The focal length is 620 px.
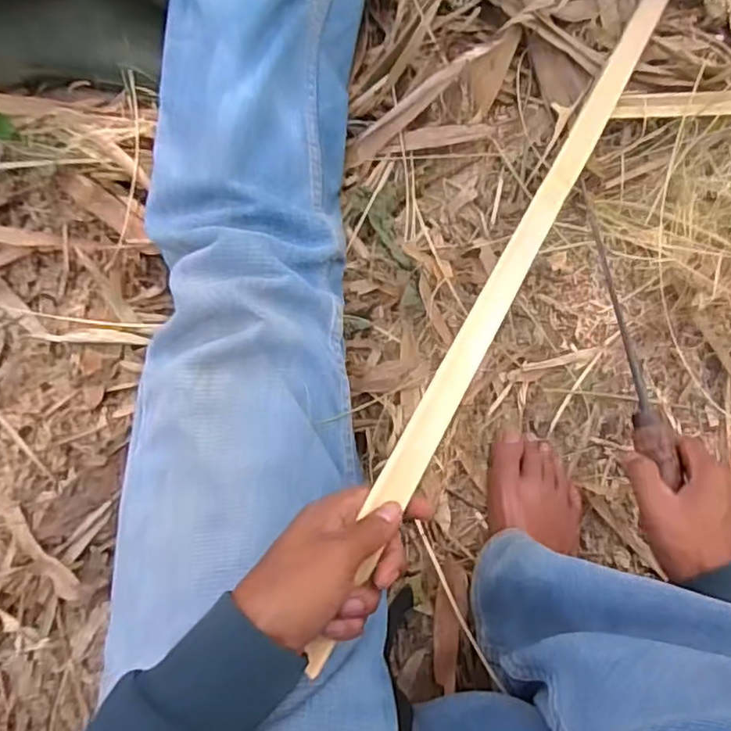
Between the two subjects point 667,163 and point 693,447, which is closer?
point 693,447

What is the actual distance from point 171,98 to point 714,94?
48.6 centimetres

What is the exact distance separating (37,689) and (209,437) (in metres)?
0.254

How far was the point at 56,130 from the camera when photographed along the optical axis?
57.1 cm

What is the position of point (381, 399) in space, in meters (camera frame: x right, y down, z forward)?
(0.019, 0.029, 0.552)

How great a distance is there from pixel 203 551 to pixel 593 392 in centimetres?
36.9

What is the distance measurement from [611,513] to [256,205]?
0.414 metres

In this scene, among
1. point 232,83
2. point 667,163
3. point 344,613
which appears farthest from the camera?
point 667,163

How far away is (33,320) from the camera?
1.962 ft

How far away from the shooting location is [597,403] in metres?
0.571

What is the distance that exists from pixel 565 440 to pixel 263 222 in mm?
331

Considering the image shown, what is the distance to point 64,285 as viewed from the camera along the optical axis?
0.598 m

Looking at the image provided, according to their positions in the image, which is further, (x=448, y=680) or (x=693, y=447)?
(x=448, y=680)

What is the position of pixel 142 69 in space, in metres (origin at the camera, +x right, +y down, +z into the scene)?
(-0.184, -0.254, 0.562)

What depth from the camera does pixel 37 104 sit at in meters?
0.570

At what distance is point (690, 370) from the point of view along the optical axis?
572mm

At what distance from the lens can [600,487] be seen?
1.829 feet

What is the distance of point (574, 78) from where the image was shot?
0.582 m

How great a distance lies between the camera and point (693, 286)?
55.8cm

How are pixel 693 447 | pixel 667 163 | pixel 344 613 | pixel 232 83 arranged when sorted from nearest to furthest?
pixel 344 613 → pixel 693 447 → pixel 232 83 → pixel 667 163

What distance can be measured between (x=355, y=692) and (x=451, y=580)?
0.173 meters

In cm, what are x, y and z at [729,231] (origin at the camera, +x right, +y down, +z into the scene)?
(37.1, -13.6, 57.0)

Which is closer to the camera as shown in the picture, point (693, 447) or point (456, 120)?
point (693, 447)
